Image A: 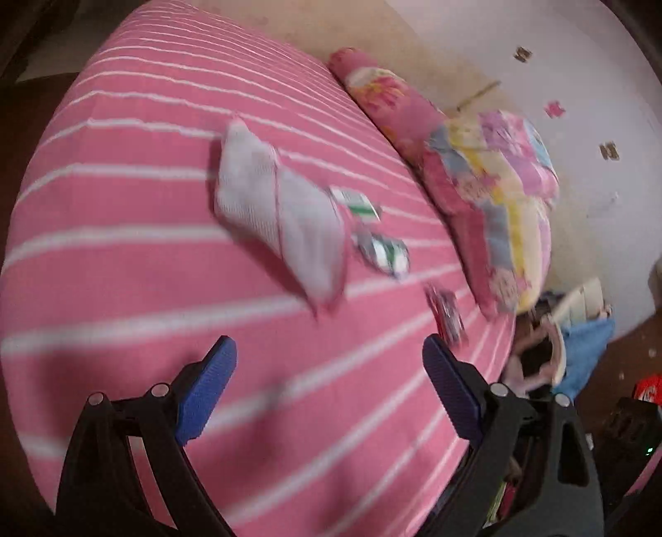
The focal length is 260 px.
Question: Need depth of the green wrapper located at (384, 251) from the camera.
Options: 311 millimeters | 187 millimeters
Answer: 311 millimeters

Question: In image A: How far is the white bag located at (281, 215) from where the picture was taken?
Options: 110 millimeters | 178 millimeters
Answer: 178 millimeters

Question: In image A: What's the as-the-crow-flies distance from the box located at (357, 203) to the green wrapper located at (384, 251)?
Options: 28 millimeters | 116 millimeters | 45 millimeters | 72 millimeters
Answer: 72 millimeters

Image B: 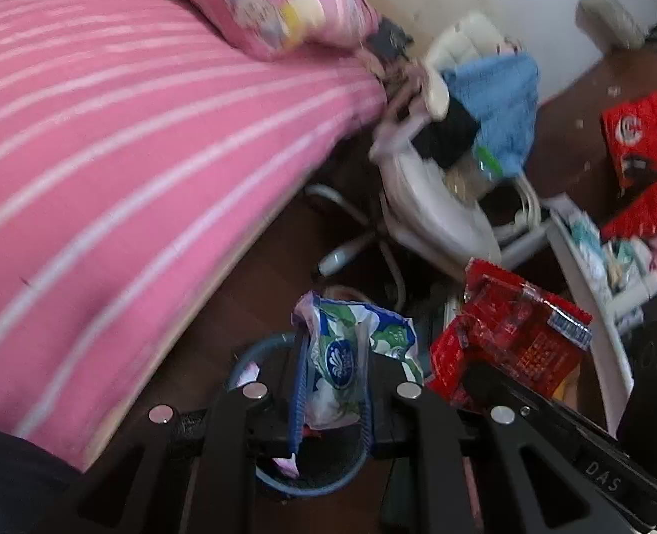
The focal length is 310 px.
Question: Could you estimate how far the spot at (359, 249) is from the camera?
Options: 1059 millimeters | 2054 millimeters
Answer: 1059 millimeters

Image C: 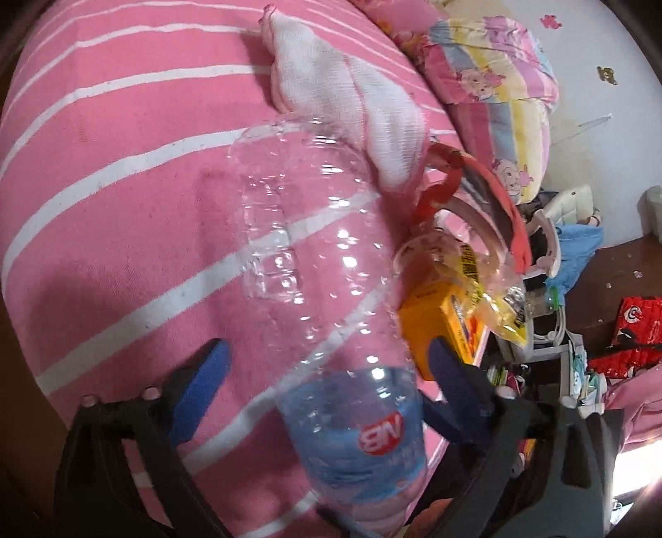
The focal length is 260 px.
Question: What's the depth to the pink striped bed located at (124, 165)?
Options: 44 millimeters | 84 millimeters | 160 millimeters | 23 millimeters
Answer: 84 millimeters

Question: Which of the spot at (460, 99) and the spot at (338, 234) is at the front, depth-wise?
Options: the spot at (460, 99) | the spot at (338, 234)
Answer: the spot at (338, 234)

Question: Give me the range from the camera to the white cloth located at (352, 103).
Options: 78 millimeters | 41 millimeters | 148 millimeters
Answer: 148 millimeters

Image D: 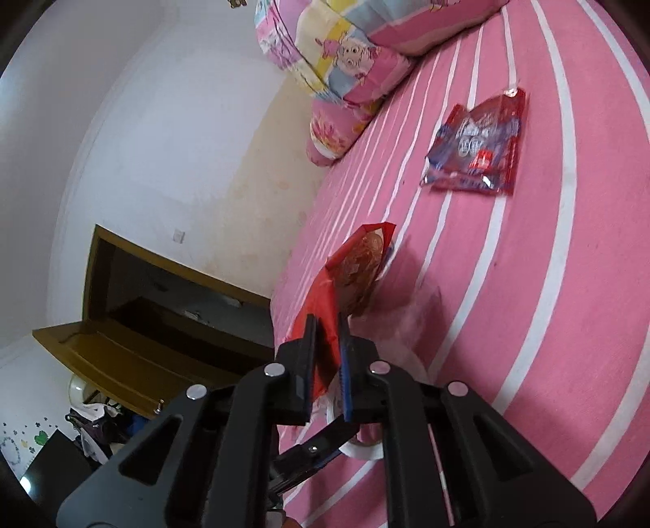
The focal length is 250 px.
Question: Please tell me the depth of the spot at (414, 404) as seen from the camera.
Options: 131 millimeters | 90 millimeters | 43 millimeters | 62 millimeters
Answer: 62 millimeters

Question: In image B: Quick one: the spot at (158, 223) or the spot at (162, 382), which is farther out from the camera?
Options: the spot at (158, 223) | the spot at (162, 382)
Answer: the spot at (162, 382)

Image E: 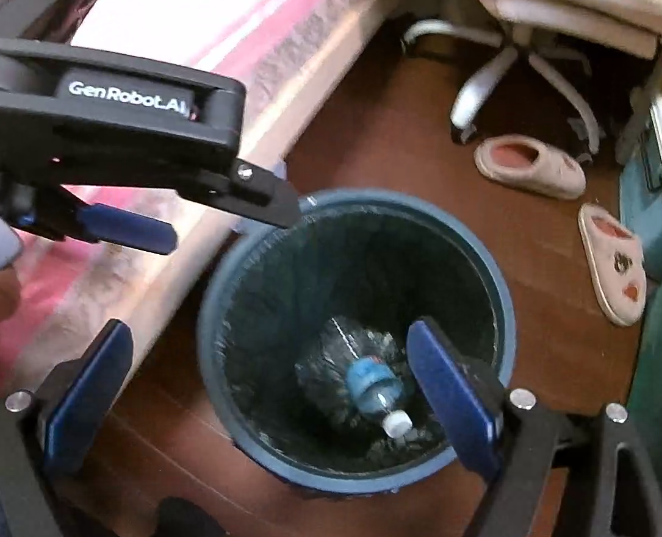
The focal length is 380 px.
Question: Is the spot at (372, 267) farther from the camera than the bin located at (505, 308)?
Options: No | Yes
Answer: Yes

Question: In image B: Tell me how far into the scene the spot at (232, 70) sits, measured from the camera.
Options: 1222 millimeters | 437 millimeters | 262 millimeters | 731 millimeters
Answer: 437 millimeters

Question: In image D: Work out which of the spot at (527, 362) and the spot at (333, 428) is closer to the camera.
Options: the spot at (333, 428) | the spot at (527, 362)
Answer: the spot at (527, 362)

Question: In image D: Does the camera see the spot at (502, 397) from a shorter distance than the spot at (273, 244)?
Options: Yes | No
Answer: Yes

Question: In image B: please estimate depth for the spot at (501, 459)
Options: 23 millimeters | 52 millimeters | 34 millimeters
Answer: 52 millimeters

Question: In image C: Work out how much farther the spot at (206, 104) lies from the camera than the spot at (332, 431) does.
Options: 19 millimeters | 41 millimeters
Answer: 41 millimeters

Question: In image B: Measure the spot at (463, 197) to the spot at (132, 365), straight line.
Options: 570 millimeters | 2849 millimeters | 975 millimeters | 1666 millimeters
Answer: 975 millimeters

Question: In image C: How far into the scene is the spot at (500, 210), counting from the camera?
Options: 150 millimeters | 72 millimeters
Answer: 150 millimeters

